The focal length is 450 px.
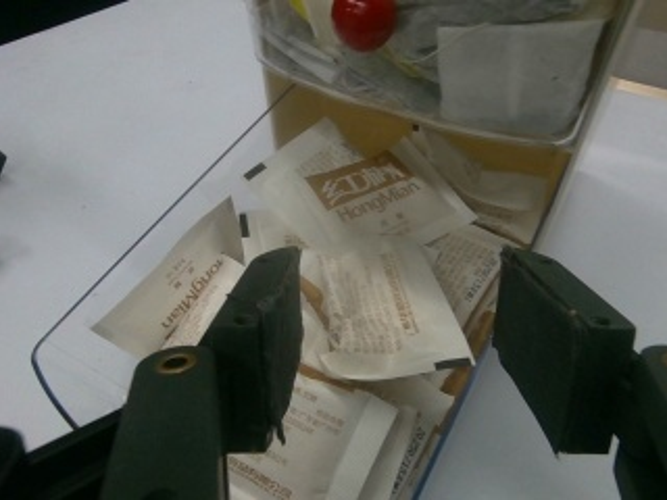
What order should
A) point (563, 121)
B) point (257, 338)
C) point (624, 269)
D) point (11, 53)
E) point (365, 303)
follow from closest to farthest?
point (257, 338) → point (563, 121) → point (365, 303) → point (624, 269) → point (11, 53)

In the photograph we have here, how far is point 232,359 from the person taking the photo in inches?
2.82

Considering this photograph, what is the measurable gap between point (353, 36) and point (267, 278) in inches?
2.77

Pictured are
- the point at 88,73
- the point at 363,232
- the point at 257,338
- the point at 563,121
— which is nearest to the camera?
the point at 257,338

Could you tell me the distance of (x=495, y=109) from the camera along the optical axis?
0.412ft

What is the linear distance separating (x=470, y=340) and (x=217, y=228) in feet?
0.348

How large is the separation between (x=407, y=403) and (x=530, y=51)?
0.346ft

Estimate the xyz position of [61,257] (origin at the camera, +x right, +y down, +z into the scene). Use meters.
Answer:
(-0.150, 0.004, 0.258)

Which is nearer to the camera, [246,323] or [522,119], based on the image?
[246,323]

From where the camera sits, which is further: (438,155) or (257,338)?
(438,155)

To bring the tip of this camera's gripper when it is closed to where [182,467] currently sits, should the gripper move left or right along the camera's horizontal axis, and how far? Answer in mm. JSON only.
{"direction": "left", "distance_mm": 31}

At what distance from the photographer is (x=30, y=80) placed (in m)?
0.406

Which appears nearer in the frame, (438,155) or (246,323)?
(246,323)

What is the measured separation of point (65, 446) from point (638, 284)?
0.818 feet

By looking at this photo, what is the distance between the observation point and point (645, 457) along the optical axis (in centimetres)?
6.2

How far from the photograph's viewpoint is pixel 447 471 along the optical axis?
0.551 ft

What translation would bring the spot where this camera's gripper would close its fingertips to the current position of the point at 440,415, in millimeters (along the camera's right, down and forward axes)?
(19, 45, 28)

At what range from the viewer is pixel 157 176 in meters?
0.304

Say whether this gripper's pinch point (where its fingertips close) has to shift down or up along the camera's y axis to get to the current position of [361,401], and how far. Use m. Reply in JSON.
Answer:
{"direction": "down", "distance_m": 0.037}

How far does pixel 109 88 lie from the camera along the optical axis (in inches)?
15.41

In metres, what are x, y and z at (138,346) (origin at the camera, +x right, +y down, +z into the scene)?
(-0.072, 0.036, 0.172)

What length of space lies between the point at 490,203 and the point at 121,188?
231 millimetres

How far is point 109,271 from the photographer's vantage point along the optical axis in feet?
0.809

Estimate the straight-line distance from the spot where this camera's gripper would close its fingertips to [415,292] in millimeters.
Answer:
36

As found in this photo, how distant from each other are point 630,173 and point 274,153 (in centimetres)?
23.3

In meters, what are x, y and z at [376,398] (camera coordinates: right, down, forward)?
(0.012, 0.043, 0.130)

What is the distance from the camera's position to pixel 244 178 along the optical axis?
189 mm
